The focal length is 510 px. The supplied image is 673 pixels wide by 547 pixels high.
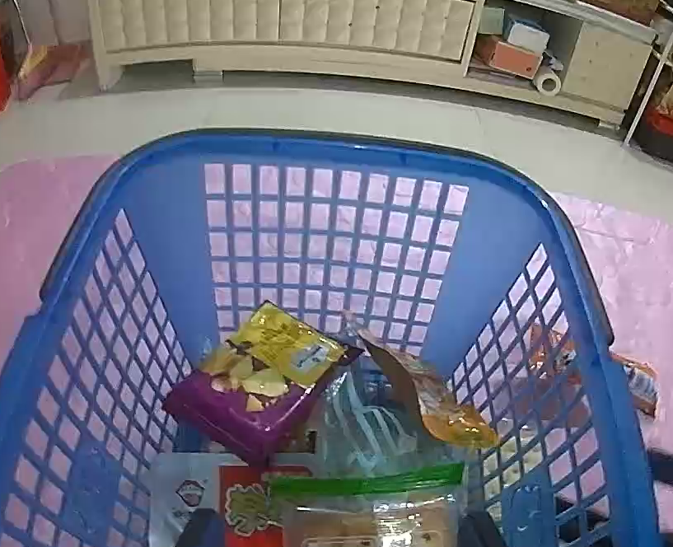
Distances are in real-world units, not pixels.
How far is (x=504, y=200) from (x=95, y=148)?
1.231m

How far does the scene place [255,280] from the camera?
225mm

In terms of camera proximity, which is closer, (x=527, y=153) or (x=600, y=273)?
(x=600, y=273)

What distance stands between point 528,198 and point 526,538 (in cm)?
12.4

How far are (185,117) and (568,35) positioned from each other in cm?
110.4

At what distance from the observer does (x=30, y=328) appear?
0.127 meters

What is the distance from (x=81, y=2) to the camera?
145.5 cm

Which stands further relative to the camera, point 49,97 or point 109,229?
point 49,97

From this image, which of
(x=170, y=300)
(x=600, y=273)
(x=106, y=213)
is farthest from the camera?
(x=600, y=273)

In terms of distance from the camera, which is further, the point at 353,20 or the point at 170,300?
the point at 353,20

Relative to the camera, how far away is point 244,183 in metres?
0.210

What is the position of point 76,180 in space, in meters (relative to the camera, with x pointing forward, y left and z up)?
(0.388, 0.217, 0.089)

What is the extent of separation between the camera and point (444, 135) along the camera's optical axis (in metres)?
1.284

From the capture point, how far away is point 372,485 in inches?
6.03

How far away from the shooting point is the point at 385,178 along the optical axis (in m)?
0.205

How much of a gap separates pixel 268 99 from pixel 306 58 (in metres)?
0.170

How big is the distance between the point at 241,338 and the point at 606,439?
5.89 inches

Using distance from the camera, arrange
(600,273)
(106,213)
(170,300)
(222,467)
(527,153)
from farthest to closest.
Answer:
1. (527,153)
2. (600,273)
3. (170,300)
4. (222,467)
5. (106,213)

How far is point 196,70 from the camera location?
138.6cm

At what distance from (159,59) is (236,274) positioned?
138.8 centimetres

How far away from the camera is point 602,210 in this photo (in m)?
0.414

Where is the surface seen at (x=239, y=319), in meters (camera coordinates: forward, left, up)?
(0.244, 0.047, -0.021)

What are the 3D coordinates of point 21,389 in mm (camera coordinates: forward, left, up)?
(114, 84, -26)
